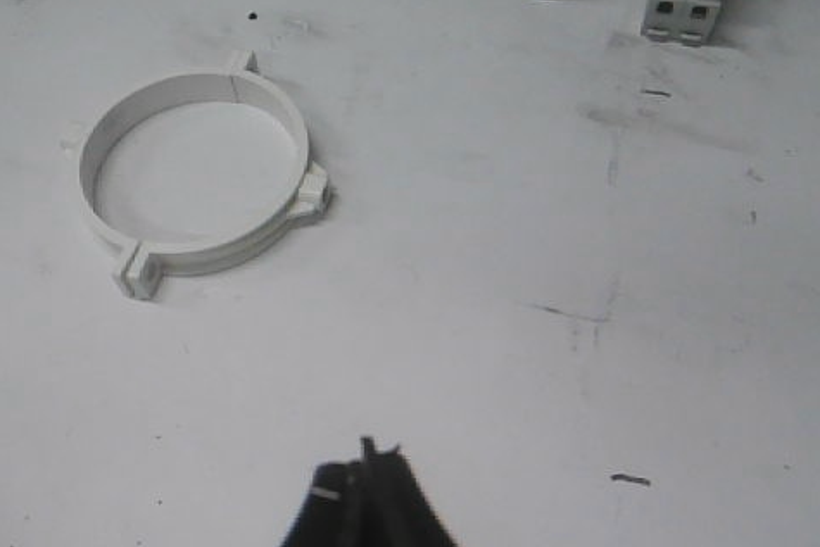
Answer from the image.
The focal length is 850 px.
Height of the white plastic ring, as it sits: 2.1 centimetres
